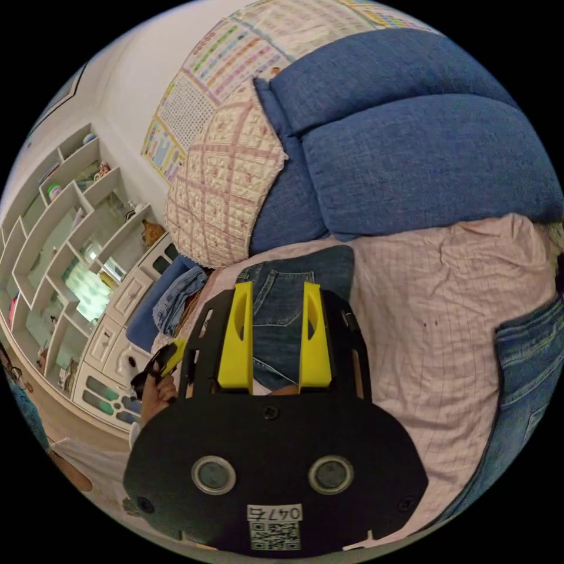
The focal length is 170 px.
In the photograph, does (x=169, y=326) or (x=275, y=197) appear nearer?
(x=275, y=197)

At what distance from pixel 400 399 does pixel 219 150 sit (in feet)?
3.316

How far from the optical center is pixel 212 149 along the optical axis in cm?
56.1

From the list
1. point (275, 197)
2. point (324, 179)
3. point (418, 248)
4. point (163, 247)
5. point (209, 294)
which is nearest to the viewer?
point (418, 248)

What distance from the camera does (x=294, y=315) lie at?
0.496 m

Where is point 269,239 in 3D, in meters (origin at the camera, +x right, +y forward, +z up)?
(-0.068, 0.757, 0.213)

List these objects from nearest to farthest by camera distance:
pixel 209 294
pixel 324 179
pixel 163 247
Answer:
pixel 324 179 → pixel 209 294 → pixel 163 247

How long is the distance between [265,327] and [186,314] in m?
0.804

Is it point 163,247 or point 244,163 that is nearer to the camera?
point 244,163

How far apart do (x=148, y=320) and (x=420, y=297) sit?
1742 mm

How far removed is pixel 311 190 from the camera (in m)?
0.568

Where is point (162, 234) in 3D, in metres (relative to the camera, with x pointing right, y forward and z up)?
(-1.615, 1.792, 0.683)

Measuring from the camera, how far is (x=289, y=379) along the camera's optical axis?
0.369m

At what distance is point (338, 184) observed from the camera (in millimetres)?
442

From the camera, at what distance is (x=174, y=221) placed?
112.5 centimetres

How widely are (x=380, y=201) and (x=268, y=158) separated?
1.381 feet

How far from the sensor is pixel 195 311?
98.5cm

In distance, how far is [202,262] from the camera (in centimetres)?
115.4

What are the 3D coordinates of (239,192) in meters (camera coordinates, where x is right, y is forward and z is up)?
(-0.191, 0.631, 0.399)

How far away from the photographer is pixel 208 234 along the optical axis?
90.4 centimetres

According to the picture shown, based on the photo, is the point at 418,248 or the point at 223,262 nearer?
the point at 418,248

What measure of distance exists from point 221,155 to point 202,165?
15.7 centimetres

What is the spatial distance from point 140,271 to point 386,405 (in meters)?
2.232
